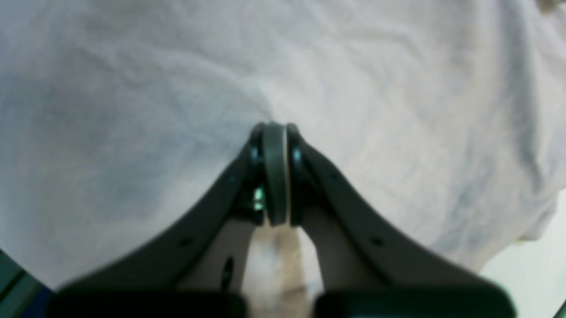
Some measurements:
Measured from the camera, the closer of point <403, 215> and point <169, 143> is point <169, 143>.
Relative to the camera, point <72, 188> sits at a depth of 4.5 in.
Between point <407, 62> and point <530, 273>, the one that lies farther from the camera is point <530, 273>.
The scene depth at point <352, 54> is 5.4 in.
The depth of point <415, 172> is 5.9 in.
